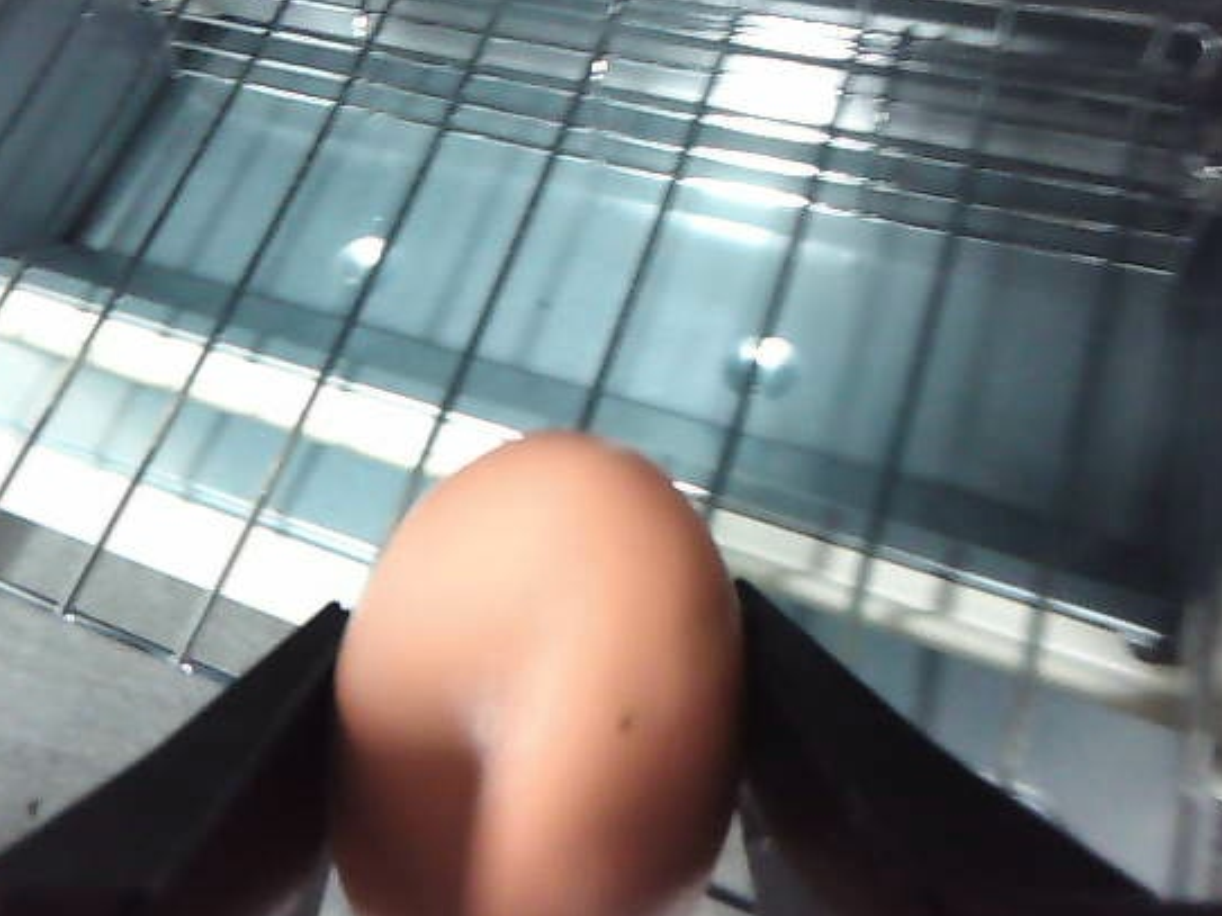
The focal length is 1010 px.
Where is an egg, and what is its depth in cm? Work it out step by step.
Location: (541, 658)
Edge pixels: (336, 677), (739, 677)
Apparent span = 739 - 336 = 403 px
Actual span ≈ 3.9 cm
Depth = focal length × actual span / apparent span = 1010 × 3.9 / 403 = 9.8 cm
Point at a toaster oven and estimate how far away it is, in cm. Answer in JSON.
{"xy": [250, 181], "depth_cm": 27.3}
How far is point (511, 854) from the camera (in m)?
0.086
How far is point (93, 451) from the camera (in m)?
0.237
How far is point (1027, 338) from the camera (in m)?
0.214
